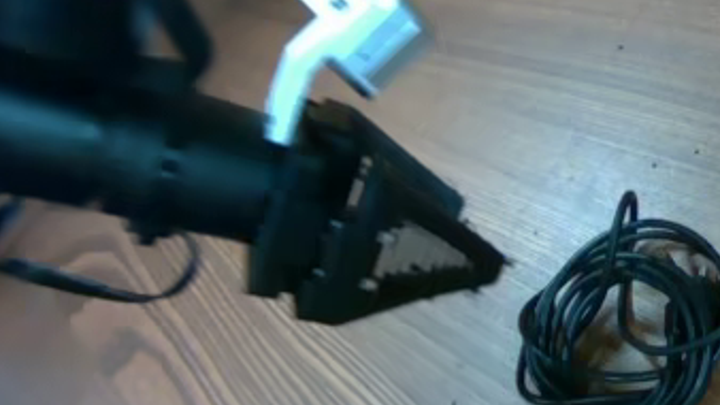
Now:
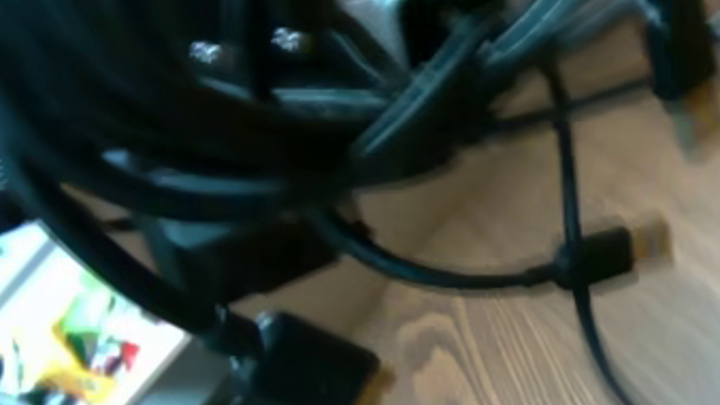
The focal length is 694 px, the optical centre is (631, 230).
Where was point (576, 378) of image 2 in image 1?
hidden
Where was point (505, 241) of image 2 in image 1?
hidden
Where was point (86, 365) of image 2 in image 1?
out of view
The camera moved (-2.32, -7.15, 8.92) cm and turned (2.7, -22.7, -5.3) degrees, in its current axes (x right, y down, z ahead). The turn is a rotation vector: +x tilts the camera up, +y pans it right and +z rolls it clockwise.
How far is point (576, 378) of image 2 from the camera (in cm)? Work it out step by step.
Match in image 1: hidden, so can't triangulate
Depth: about 57.2 cm
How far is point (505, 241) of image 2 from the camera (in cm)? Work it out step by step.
Match in image 1: hidden, so can't triangulate
Depth: about 77.3 cm
